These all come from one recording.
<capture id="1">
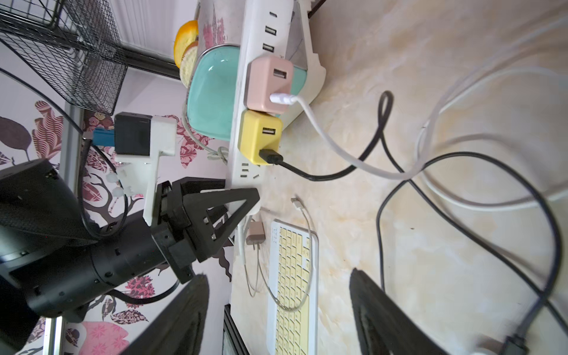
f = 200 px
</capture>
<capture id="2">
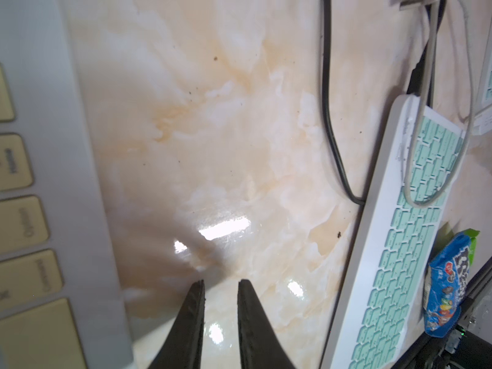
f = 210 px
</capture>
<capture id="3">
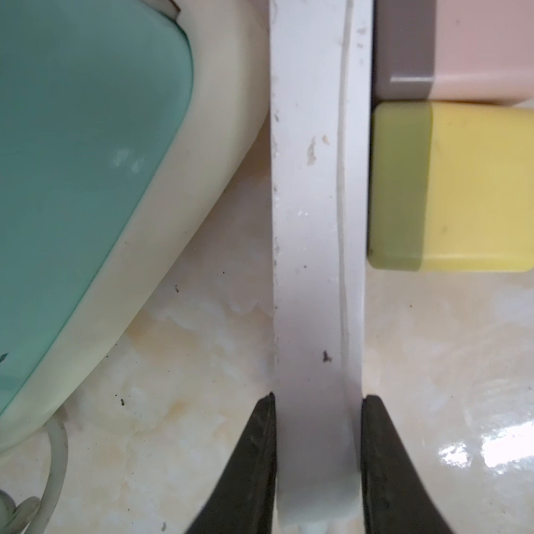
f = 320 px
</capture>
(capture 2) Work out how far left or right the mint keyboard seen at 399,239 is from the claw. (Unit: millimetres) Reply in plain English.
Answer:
Looks like 155 mm right.
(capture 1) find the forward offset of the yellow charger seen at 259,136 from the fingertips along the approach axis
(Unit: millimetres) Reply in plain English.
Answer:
Roughly 101 mm ahead of the tips.
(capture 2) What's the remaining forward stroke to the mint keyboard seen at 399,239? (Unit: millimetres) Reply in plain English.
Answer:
72 mm or so.
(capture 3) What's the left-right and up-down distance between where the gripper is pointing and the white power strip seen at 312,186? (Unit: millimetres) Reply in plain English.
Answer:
0 mm left and 64 mm up in the tool frame.
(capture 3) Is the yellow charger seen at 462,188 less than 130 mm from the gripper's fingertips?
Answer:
yep
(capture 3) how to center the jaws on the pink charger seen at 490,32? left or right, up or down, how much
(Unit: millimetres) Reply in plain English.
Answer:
Translate 41 mm right and 94 mm up.
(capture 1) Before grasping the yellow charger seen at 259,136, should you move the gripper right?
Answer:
nope
